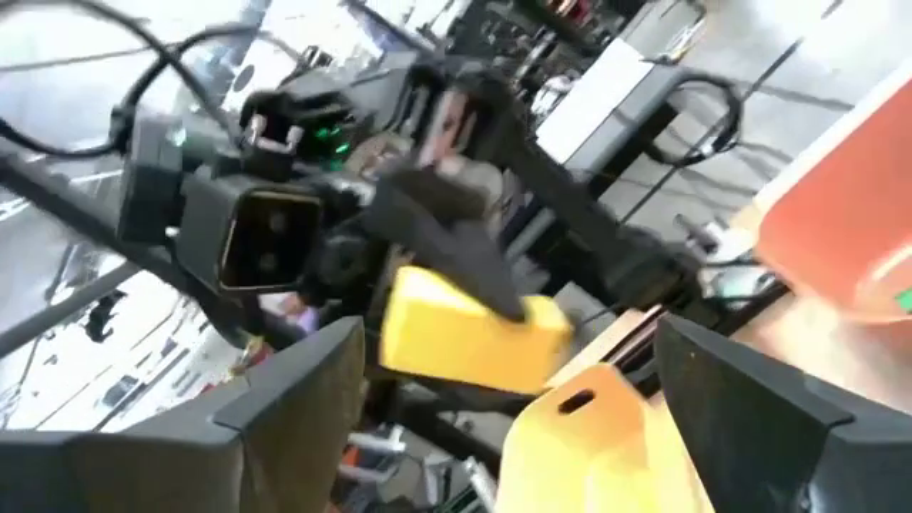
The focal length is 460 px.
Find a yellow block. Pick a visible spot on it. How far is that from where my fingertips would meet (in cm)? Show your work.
Where the fingertips would meet: pixel (506, 338), depth ≈ 10.9 cm
Yellow block: pixel (448, 339), depth ≈ 17.1 cm
Forward = object depth − fingertip depth = 17.1 − 10.9 = 6.2 cm
Right of the fingertips ≈ -1.6 cm
Down from the fingertips ≈ 1.1 cm
Total distance = √(forward² + right² + down²) = √(6.2² + (-1.6)² + 1.1²) = 6.5 cm
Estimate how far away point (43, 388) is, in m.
3.382
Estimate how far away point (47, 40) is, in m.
2.682
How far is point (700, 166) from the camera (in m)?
1.409
